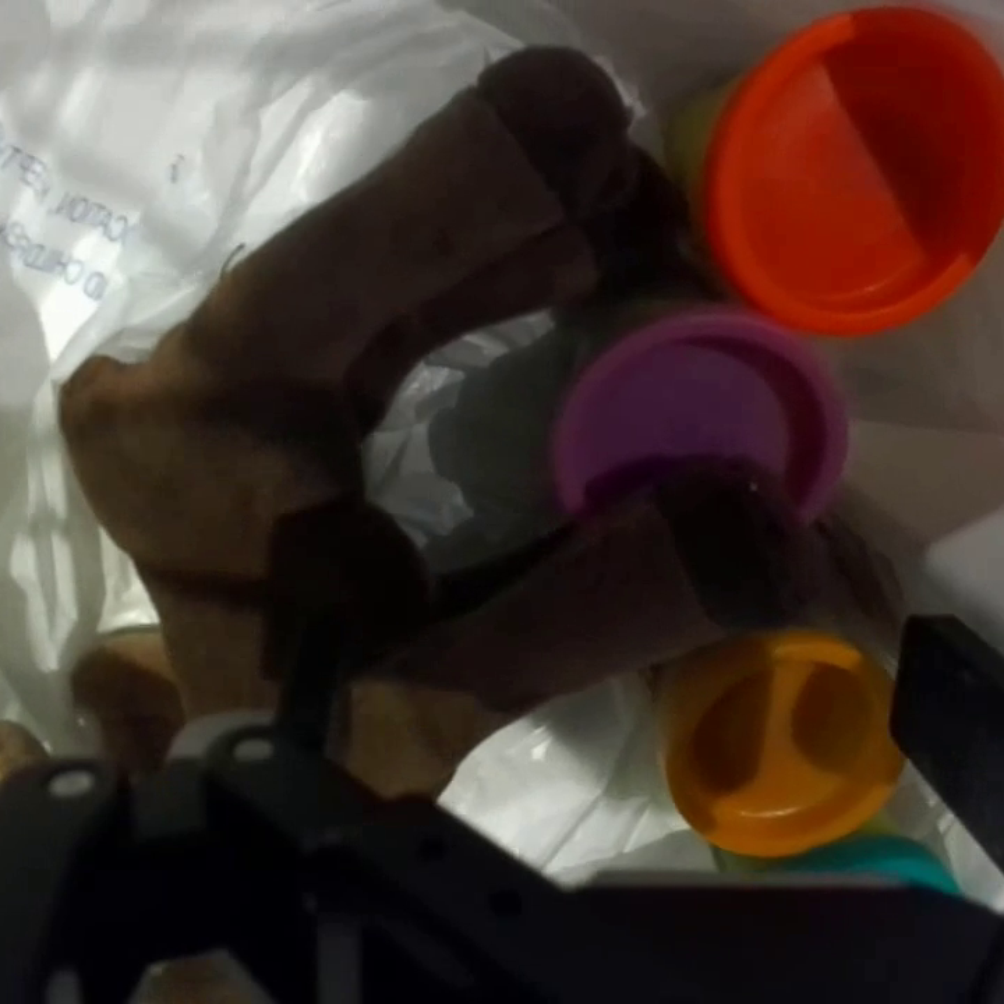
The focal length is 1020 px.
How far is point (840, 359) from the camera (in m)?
0.23
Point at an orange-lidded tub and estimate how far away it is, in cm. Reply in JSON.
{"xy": [777, 746], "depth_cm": 21.1}
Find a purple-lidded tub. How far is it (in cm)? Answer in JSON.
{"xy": [703, 392], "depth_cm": 18.1}
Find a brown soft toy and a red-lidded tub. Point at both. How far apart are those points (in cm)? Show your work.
Brown soft toy: at (193, 462), depth ≈ 18.4 cm
Red-lidded tub: at (863, 166), depth ≈ 17.0 cm
Gap in the image plane ≈ 12.5 cm
Depth gap = 18.4 − 17.0 = 1.4 cm
Total distance = √(gap in the image plane² + depth gap²) = √(12.5² + 1.4²) = 12.6 cm
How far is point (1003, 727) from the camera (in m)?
0.13
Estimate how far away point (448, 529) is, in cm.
23.4
